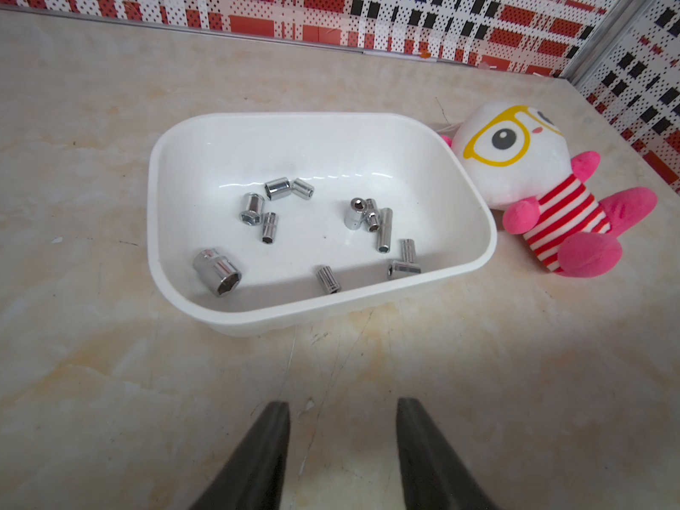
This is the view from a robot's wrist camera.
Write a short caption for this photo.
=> A white plastic tub of shiny metal pieces sits on a marbled surface next to a pink and white plush toy.
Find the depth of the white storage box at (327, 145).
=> roughly 27.7 cm
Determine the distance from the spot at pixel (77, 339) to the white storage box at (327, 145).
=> roughly 23.9 cm
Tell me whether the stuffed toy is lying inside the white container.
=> No, the stuffed toy is outside the container, beside it.
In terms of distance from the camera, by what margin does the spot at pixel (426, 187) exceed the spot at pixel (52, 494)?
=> roughly 14.2 cm
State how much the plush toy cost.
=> Can't tell from the photo.
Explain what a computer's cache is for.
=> A cache keeps frequently used data close at hand so the computer can get it faster.
